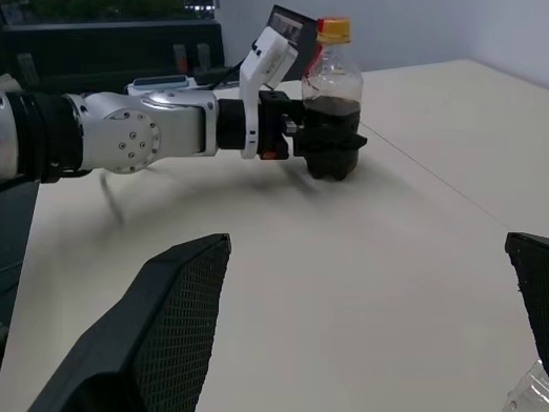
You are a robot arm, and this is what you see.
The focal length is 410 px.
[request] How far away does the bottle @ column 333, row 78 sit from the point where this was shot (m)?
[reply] Roughly 0.385 m
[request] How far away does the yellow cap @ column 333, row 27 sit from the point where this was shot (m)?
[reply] Roughly 0.374 m
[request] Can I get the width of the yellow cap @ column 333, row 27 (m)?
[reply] Roughly 0.029 m
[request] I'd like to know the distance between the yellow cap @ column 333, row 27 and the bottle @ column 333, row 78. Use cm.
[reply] Roughly 4.5 cm
